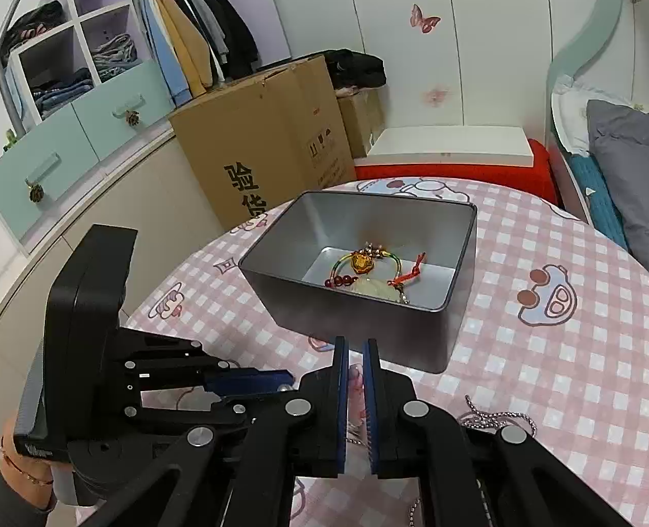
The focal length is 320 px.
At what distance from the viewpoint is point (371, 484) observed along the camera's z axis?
0.473ft

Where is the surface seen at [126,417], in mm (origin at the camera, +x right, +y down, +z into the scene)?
(-95, 71, 115)

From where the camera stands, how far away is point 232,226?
3.752ft

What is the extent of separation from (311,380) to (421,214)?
0.525 feet

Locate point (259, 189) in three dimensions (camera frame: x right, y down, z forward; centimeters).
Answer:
(-20.1, -22.7, 94.2)

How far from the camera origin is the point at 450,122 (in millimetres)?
1205

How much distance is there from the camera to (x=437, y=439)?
6.2 cm

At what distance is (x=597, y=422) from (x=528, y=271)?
132 mm

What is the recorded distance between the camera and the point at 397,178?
361 mm

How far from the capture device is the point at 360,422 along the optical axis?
0.18m

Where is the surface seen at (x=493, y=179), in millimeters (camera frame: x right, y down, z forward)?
(581, -298, 963)

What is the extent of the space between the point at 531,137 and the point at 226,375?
143.8 cm

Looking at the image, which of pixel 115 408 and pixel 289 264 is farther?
pixel 289 264

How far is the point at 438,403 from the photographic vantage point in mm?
168

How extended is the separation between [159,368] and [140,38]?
48.81 inches

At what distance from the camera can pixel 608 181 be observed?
1.938ft

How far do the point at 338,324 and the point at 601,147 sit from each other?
1.01m

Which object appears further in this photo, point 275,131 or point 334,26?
point 334,26

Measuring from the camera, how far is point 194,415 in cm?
13.7

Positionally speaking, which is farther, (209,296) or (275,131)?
(275,131)

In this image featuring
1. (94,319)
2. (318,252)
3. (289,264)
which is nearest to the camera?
(94,319)

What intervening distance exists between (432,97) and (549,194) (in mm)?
635

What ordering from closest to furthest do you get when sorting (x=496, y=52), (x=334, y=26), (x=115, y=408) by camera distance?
(x=115, y=408)
(x=496, y=52)
(x=334, y=26)
